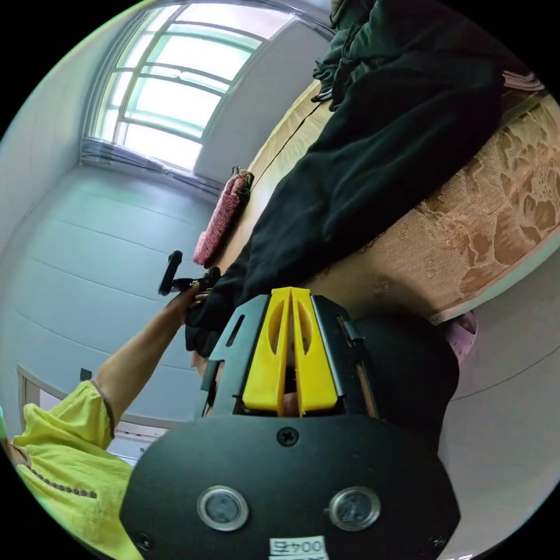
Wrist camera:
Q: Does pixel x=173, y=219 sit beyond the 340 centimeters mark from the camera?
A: Nope
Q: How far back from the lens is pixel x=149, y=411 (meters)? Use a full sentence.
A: Pixel x=149, y=411 lies at roughly 0.946 meters from the camera.
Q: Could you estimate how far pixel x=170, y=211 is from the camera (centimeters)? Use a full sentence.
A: The z-distance from the camera to pixel x=170, y=211 is 196.5 centimeters.
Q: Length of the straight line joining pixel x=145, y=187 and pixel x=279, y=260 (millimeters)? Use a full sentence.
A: Taking depth into account, pixel x=145, y=187 and pixel x=279, y=260 are 2740 millimeters apart.
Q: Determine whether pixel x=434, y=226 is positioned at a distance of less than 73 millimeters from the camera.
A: Nope
